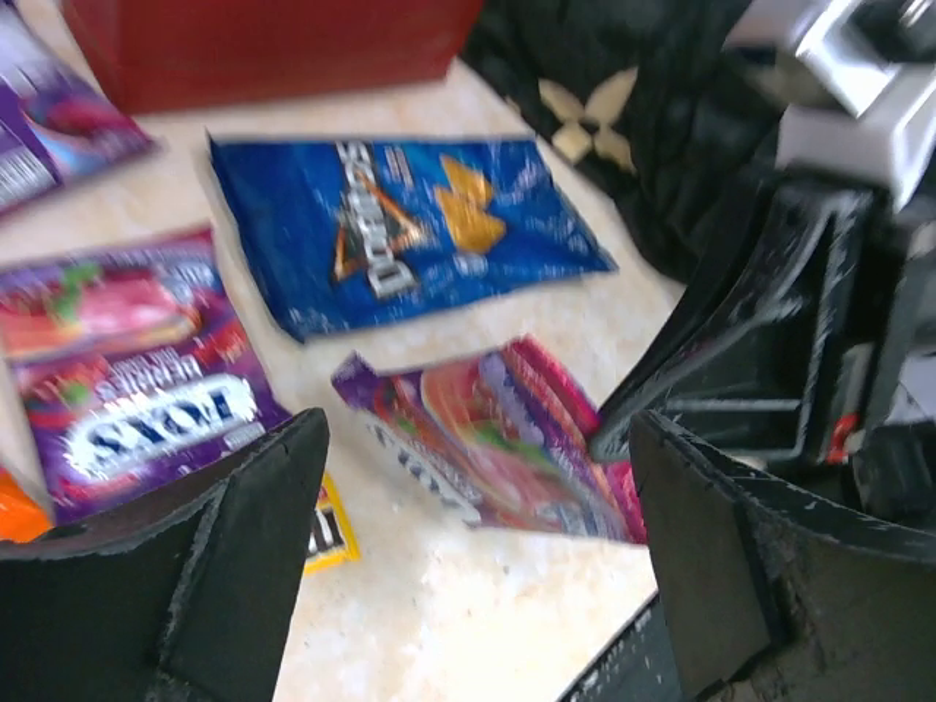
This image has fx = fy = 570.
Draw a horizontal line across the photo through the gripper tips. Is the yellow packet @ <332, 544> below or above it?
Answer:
below
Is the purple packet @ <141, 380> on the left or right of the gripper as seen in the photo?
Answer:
left
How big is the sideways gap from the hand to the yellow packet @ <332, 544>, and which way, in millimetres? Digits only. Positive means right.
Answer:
-86
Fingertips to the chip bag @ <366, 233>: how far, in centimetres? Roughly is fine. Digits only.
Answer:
33
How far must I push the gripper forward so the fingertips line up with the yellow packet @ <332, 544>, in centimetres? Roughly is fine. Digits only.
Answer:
5
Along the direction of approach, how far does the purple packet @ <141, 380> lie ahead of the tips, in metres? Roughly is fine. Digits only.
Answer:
0.11
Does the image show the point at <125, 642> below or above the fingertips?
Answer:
below
